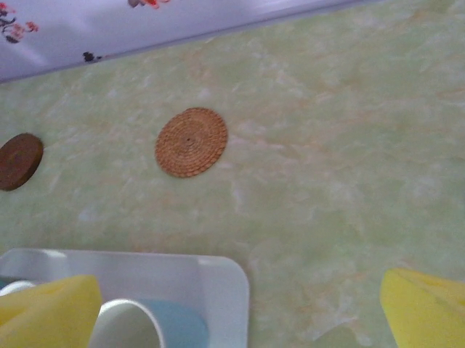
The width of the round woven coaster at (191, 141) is 11cm.
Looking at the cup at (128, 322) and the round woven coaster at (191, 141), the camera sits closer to the cup.
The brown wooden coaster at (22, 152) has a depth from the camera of 50cm.
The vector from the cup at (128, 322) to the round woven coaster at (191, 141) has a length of 23cm.
